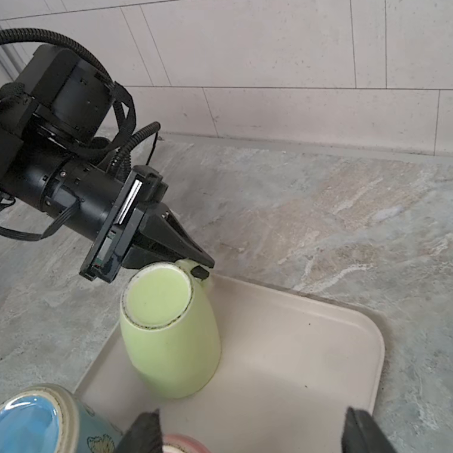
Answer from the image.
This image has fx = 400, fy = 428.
From the image, the width of the light green mug is estimated at 3 in.
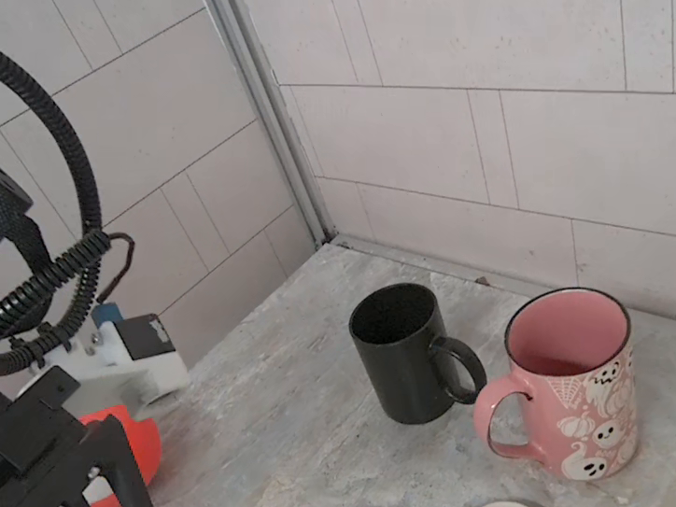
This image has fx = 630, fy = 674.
From the image, the width of the black mug at column 429, row 394 is estimated at 3 in.
